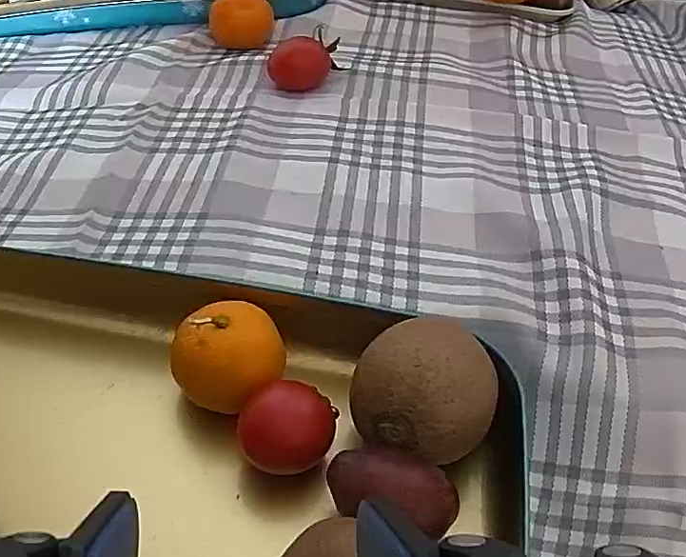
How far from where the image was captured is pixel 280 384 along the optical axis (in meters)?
0.255

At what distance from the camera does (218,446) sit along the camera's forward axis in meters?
0.262

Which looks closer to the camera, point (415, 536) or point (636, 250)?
point (415, 536)

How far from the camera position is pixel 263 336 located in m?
0.266

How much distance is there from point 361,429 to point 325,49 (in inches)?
9.70

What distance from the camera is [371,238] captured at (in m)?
0.321

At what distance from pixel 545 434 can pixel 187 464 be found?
0.139 m

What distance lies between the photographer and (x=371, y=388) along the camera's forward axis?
25.1 cm

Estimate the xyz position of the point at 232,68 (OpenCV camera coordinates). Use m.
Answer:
(-0.067, -0.135, 0.435)

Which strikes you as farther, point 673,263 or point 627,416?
point 673,263

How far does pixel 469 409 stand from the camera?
0.242 metres

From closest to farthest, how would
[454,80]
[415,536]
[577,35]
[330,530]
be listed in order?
[415,536] → [330,530] → [454,80] → [577,35]

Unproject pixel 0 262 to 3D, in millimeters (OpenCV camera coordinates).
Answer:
(-152, -9, 291)

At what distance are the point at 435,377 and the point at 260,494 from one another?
0.251 ft

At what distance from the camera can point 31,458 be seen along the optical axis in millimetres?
250

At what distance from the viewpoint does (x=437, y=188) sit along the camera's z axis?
348mm

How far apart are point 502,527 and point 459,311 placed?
92mm

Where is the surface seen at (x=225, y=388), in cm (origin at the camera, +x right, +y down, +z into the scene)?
(-4.3, 4.1, 25.9)

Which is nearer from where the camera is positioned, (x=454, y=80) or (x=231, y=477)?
(x=231, y=477)

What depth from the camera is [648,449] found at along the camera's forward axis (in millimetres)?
259

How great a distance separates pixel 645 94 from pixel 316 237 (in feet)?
0.859

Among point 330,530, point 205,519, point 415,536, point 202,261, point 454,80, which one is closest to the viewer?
point 415,536

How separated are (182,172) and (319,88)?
4.36 inches
